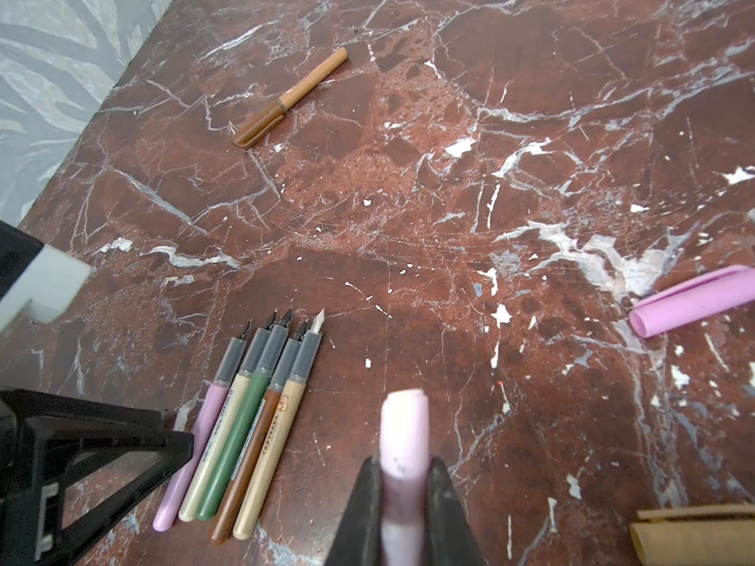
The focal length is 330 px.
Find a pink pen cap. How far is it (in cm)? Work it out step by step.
Location: (728, 287)
Opposite edges: (696, 277), (710, 315)
Span in the image = √((710 - 696)² + (315 - 277)²) = 40 px
Physical span ≈ 1.9 cm
Depth = focal length × physical span / span in the image = 330 × 1.9 / 40 = 15.7 cm
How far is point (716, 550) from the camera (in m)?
0.119
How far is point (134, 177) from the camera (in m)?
0.373
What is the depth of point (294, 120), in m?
0.319
